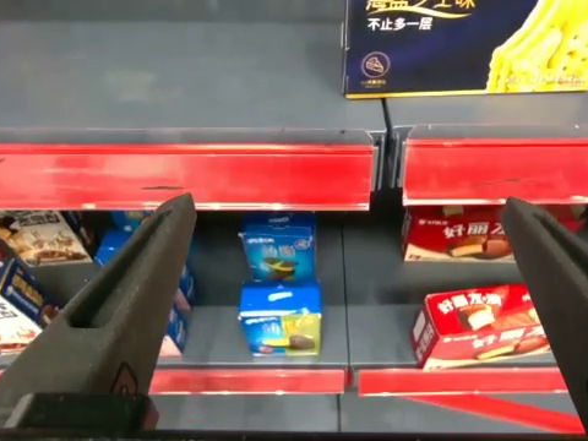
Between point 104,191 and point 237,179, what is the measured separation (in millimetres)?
84

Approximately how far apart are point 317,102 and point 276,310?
28.6cm

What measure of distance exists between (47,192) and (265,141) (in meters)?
0.140

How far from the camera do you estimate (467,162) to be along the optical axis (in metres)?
0.229

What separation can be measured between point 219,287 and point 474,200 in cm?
47.3

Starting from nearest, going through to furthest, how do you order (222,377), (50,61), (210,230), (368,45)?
(368,45)
(50,61)
(222,377)
(210,230)

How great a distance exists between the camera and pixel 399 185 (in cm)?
23.9

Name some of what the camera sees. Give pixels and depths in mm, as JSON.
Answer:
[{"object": "dark blue box", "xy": [484, 42], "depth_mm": 220}]

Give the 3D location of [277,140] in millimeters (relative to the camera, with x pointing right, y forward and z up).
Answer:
(-9, 237, 47)

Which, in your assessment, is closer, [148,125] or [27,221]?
[148,125]

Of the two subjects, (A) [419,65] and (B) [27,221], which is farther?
(B) [27,221]

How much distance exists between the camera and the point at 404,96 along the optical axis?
249mm

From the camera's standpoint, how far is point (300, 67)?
0.924 ft

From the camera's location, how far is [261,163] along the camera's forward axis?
0.239 meters

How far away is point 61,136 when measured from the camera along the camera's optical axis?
247 mm

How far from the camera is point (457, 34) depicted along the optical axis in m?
0.218

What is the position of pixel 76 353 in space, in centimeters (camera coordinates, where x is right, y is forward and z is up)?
(-3.8, 7.2, -2.3)

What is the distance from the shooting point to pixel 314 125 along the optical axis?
237 mm
